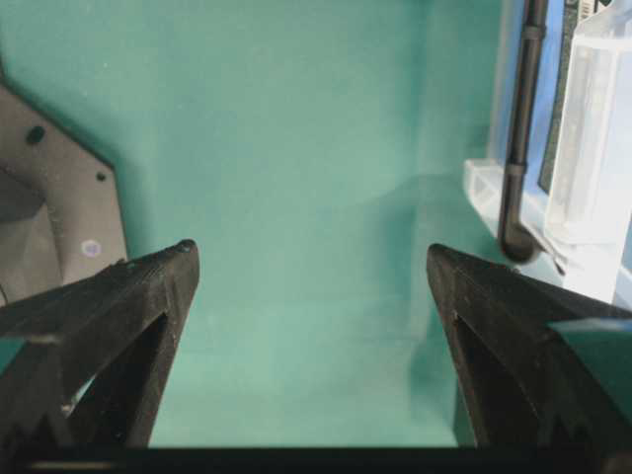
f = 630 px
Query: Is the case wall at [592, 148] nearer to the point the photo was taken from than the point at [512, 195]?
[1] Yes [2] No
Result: [1] Yes
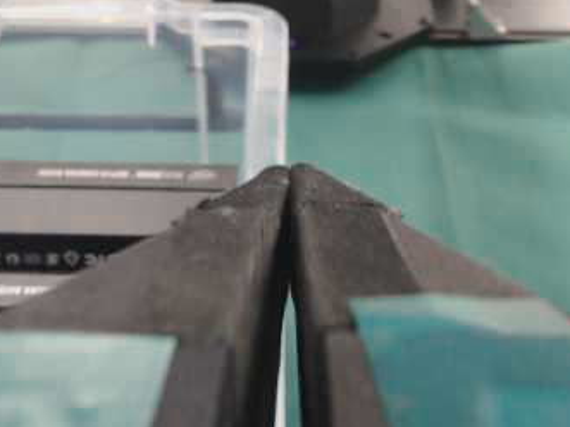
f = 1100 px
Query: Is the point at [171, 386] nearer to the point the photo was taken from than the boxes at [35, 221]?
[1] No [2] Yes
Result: [2] Yes
